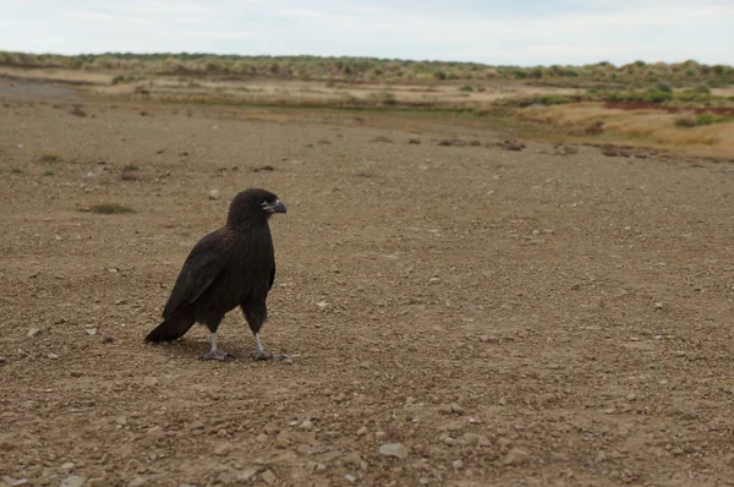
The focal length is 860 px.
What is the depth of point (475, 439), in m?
4.96
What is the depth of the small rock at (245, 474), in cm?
451.2
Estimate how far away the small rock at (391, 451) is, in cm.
478.9
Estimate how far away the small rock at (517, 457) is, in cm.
477.3
